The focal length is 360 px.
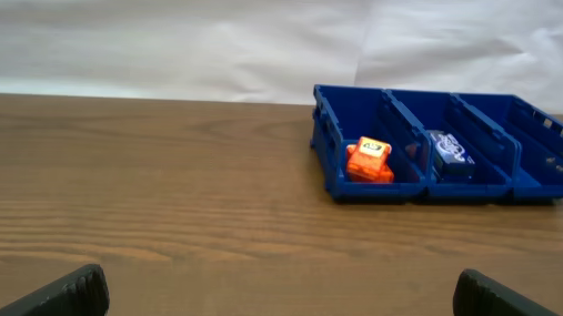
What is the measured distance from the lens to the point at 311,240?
1.154 ft

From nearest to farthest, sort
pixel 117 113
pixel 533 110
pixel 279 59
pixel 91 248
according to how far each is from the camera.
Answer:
pixel 91 248, pixel 533 110, pixel 117 113, pixel 279 59

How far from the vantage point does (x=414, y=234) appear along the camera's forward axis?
0.372 meters

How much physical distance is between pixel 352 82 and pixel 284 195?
296 mm

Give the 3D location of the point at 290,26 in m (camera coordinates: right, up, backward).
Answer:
(0.014, 0.206, -0.561)

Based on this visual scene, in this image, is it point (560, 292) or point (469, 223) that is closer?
point (560, 292)

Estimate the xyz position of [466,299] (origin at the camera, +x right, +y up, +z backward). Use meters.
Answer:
(0.045, -0.034, -0.088)

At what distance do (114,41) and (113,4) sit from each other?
54 millimetres

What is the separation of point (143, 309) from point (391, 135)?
33.8cm

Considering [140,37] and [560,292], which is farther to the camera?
[140,37]

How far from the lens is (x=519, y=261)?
35.2 cm

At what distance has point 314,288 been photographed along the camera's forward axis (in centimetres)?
30.2

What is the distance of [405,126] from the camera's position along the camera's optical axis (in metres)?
0.421

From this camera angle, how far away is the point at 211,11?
54.1 centimetres

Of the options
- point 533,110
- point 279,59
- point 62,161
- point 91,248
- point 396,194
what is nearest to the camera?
point 91,248

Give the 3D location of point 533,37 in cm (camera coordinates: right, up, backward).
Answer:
(42.3, 20.3, -60.9)

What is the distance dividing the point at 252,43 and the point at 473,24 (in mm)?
359

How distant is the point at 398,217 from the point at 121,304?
0.921 ft

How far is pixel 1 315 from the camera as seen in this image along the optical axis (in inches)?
2.70

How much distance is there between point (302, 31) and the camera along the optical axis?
1.858 feet

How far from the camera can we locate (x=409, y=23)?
57.4 centimetres

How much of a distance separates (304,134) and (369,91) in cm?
11.2

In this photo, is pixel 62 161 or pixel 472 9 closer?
pixel 62 161
